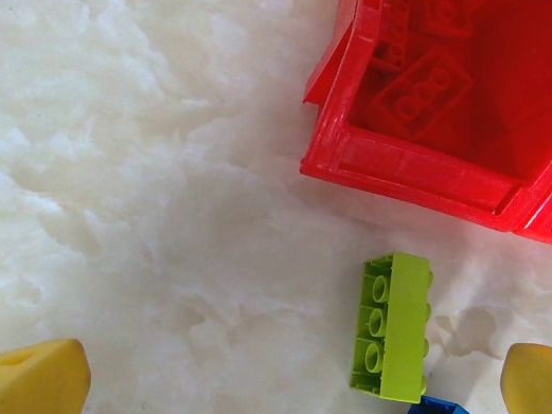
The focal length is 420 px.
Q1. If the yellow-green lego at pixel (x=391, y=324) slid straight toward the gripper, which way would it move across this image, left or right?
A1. Left

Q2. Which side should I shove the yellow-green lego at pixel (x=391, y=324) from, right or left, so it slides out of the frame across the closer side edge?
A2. Left

